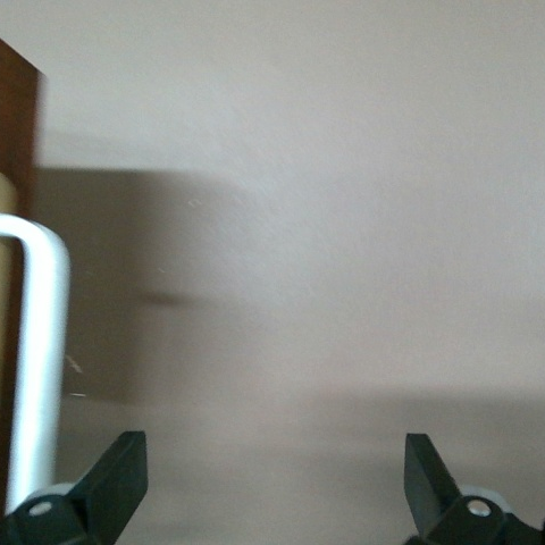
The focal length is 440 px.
[request] Give the lateral move that would center the gripper on the handle @ (33,363). I need it in mm.
[reply] Left by 102 mm
[request] find the forward offset of the handle @ (33,363) from the fingertips along the approach axis
I need it in mm.
[reply] ~18 mm
[request] As viewed from the wrist camera, by how much is the handle @ (33,363) above or below the gripper's line, in mm?
[reply] Up by 25 mm
